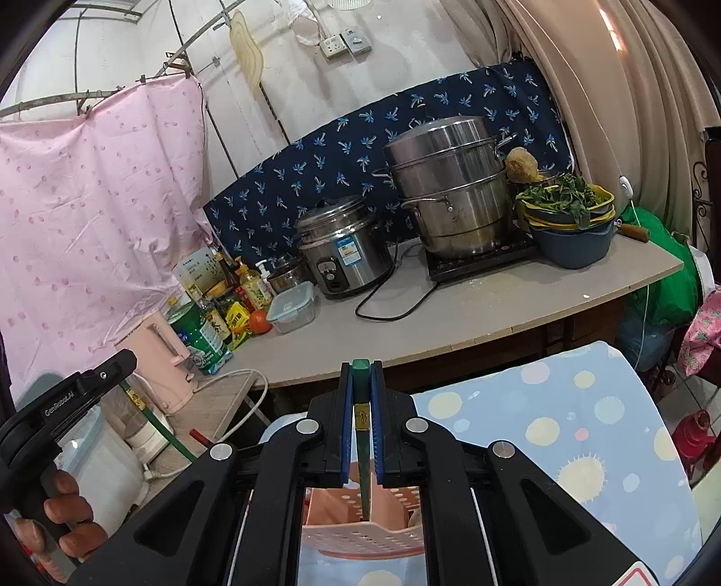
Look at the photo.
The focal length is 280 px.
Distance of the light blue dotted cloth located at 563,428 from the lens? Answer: ~26.4 cm
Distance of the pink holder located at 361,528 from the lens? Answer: ~16.4 cm
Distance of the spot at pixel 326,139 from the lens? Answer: ~84.4 cm
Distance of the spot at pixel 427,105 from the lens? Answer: ~73.8 cm
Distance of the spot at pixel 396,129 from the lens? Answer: ~79.8 cm
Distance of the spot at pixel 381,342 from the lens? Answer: ~56.5 cm
